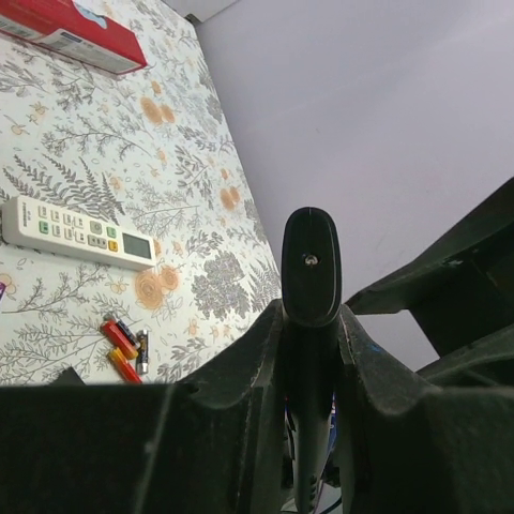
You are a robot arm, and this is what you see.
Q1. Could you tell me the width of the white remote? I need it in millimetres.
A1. 36

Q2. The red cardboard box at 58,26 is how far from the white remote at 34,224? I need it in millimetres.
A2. 200

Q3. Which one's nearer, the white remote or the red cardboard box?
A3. white remote

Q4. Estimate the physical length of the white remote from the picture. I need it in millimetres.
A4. 145

